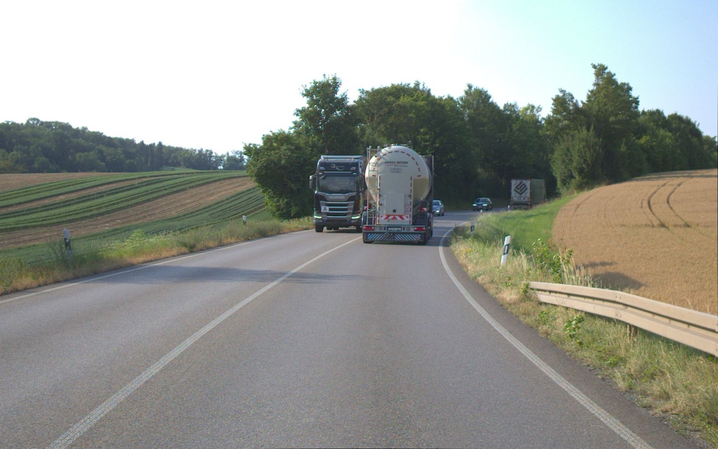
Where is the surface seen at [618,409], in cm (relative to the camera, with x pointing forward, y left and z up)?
(1003, -205, -147)

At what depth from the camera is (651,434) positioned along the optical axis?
888cm

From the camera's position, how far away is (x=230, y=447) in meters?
8.07

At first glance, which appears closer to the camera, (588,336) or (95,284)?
(588,336)

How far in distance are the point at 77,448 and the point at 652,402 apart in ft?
15.6

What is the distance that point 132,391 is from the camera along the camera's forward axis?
34.1 ft

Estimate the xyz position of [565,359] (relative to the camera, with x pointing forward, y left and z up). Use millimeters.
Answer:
(13275, -2161, -1438)

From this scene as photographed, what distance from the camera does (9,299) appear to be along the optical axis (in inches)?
782

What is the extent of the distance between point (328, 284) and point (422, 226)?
24005 mm

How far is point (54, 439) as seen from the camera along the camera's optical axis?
8.30 metres

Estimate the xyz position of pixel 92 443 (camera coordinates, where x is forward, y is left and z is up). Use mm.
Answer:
(8123, 1672, -1410)

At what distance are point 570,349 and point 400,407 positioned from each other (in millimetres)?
4870

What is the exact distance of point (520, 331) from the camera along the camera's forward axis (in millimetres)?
16152

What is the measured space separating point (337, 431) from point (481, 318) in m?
9.32

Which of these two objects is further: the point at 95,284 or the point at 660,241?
the point at 660,241

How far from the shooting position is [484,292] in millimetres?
23137

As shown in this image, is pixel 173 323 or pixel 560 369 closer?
pixel 560 369

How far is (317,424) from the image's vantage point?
8.96 m

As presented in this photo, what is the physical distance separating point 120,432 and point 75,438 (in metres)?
0.33

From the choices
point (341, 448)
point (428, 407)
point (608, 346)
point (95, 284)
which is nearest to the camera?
point (341, 448)

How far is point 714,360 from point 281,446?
187 inches

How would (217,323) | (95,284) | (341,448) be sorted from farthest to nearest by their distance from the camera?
(95,284), (217,323), (341,448)

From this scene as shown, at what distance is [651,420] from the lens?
31.2ft
